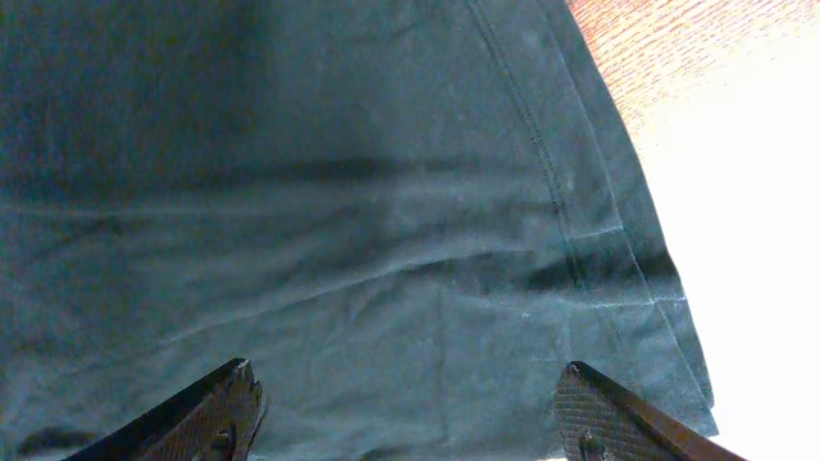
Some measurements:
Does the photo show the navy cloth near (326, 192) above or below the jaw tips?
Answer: Above.
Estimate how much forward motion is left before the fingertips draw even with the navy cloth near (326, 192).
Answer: Approx. 0.12 m.
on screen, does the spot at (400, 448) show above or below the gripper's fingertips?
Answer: Below.
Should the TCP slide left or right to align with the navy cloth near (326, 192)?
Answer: Left.
